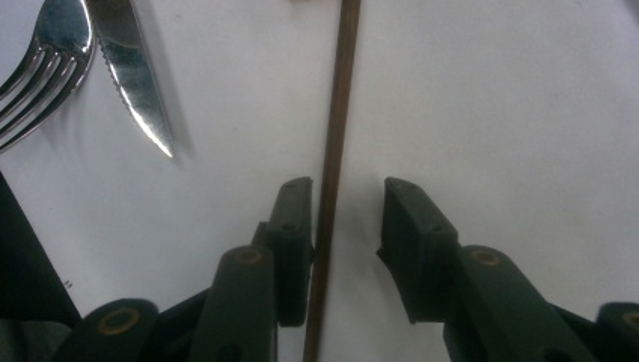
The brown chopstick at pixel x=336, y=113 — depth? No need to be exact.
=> 12 centimeters.
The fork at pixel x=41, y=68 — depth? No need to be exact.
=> 12 centimeters.
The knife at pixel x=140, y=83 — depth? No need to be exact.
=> 12 centimeters.
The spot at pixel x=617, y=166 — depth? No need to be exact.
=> 11 centimeters.
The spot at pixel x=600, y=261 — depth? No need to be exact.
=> 11 centimeters.
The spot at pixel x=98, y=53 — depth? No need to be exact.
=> 12 centimeters.
